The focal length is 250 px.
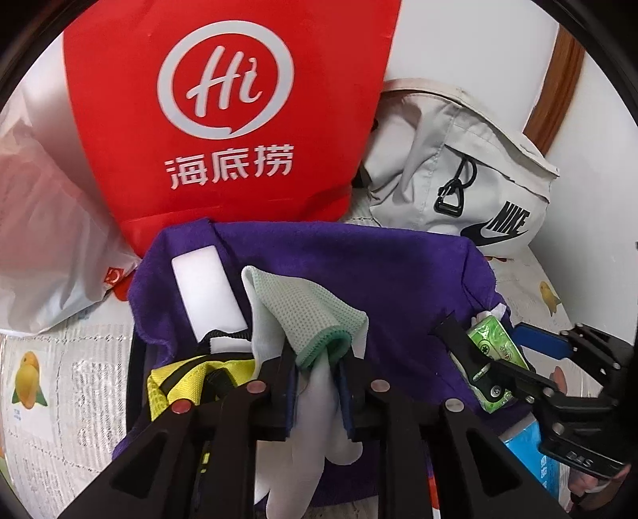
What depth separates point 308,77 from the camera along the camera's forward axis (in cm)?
11.9

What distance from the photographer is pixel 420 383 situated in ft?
0.577

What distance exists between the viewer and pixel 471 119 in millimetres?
154

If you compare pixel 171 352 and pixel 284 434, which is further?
pixel 171 352

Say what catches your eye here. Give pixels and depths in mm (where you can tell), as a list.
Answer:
- purple towel [359, 272]: 231 mm
- green pack [494, 343]: 161 mm
- mint-green cuff [307, 315]: 107 mm
- white block [207, 296]
- white plastic bag [44, 240]
- red tote bag [223, 104]: 118 mm

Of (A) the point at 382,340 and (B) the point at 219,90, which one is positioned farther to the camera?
(A) the point at 382,340

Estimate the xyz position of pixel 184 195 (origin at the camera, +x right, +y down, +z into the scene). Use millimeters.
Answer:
(-103, -65, 166)

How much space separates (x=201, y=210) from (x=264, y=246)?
2.49 inches

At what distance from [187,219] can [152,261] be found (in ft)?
0.154

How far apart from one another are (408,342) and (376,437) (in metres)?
0.144

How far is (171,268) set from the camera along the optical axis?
174 millimetres

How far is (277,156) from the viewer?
0.165m

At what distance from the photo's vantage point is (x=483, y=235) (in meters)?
0.237

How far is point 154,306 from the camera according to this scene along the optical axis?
5.93 inches

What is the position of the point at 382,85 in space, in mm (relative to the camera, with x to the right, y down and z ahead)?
(50, -143, 136)

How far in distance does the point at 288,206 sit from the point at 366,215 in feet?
0.394

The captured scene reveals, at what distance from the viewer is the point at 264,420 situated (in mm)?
67

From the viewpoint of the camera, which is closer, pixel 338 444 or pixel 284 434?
pixel 284 434
